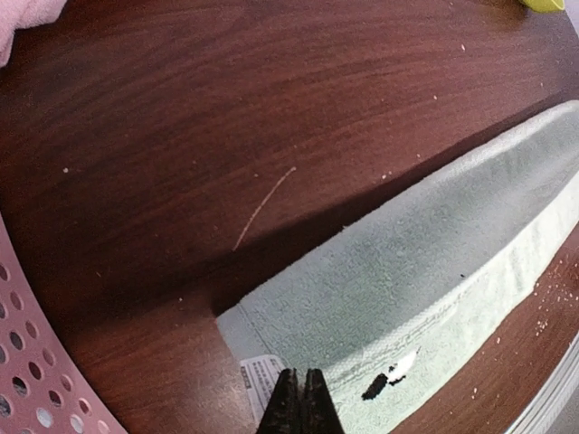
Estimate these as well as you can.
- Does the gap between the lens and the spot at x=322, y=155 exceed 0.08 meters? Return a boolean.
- true
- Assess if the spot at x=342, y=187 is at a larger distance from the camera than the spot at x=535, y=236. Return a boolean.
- false
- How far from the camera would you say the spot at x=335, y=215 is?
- 0.170 meters
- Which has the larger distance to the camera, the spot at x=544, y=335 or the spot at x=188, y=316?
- the spot at x=544, y=335
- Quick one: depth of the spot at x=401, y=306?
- 0.175 meters
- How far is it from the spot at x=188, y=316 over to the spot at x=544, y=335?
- 0.372 meters
